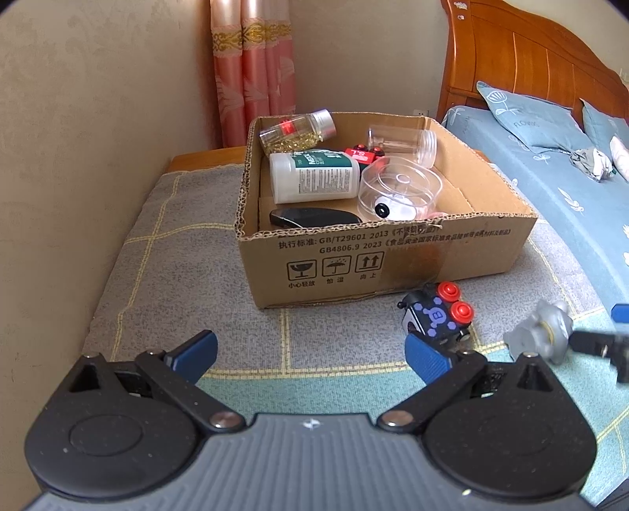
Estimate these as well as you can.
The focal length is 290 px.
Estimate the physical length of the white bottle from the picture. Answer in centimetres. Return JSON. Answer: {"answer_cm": 8.5}
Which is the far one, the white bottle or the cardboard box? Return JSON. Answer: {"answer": "white bottle"}
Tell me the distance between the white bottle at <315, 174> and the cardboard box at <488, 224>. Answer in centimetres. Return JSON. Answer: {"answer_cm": 15.8}
